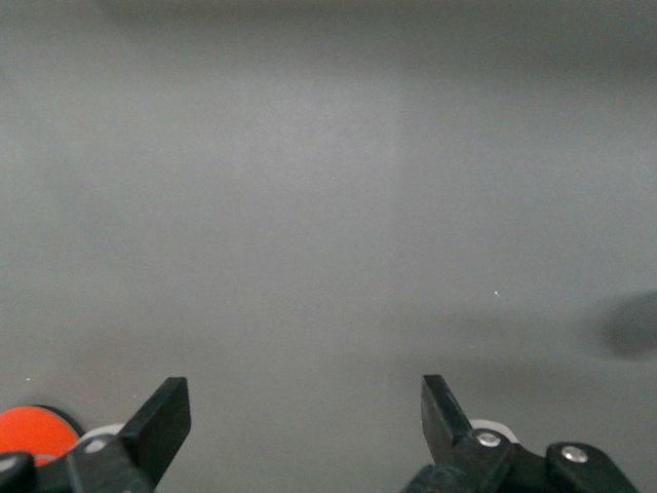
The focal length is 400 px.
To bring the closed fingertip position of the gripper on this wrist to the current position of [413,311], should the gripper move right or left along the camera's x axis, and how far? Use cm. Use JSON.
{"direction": "right", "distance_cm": 11.9}

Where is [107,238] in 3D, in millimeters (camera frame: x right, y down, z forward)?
(-334, -18, 588)

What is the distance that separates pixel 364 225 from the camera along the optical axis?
528 millimetres

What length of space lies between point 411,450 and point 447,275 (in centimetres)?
25.0

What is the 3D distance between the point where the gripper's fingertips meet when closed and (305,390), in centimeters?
42.4

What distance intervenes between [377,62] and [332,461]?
551mm

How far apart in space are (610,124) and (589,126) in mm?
23

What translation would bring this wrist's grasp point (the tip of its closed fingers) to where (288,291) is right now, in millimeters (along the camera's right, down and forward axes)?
(-49, -6, 389)

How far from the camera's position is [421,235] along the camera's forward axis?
0.518 m

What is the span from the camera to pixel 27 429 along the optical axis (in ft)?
1.938

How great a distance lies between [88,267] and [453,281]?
53.2 cm

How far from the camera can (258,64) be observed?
20.79 inches

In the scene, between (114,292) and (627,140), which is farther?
(114,292)

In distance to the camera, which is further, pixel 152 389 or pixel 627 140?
pixel 152 389

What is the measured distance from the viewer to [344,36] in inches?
20.00

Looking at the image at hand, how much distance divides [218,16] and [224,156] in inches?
7.28

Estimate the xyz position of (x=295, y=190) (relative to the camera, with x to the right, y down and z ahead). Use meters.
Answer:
(-0.049, -0.081, 0.538)

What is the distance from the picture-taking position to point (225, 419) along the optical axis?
23.14 inches

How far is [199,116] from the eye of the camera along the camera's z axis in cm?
54.8

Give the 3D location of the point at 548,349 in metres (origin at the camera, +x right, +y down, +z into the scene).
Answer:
(0.279, 0.127, 0.509)

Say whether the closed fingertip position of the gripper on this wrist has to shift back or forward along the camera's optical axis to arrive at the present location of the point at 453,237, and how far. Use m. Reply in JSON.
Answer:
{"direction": "forward", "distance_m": 0.349}

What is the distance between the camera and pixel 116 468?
93 mm

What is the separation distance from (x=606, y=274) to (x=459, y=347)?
0.201 metres

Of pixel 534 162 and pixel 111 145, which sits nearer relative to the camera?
pixel 534 162

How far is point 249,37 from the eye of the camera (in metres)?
0.526
